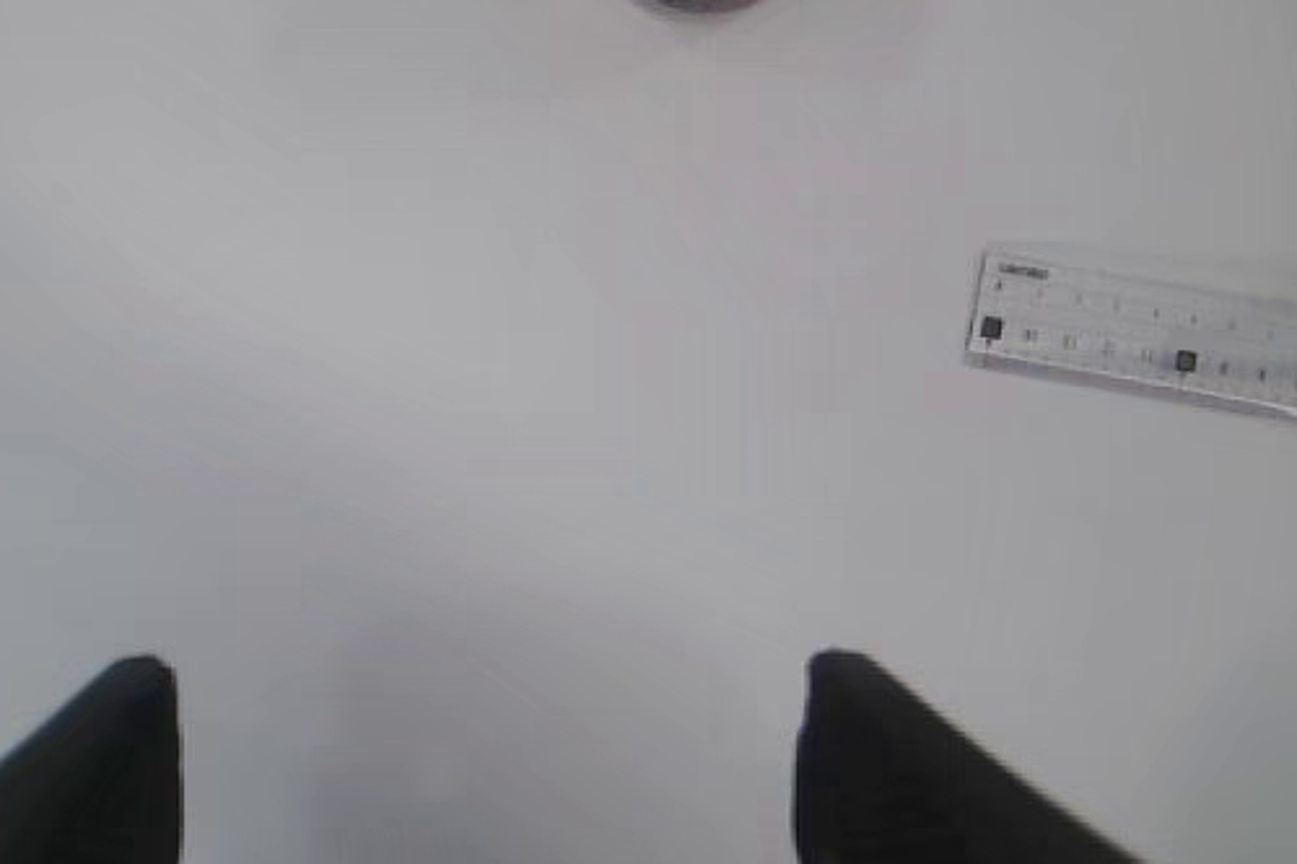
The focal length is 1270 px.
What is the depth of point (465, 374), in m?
0.299
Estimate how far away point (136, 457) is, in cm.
28.8
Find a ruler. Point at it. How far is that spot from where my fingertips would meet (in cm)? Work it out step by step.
Where the fingertips would meet: at (491, 747), depth: about 12.0 cm
Ruler: at (1051, 317), depth: about 32.0 cm
Forward = object depth - fingertip depth = 32.0 - 12.0 = 20.0 cm
Right of the fingertips: about 14.3 cm
Down from the fingertips: about -5.5 cm
Total distance = sqrt(forward^2 + right^2 + down^2) = sqrt(20.0^2 + 14.3^2 + (-5.5)^2) = 25.2 cm
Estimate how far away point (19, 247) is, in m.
0.282
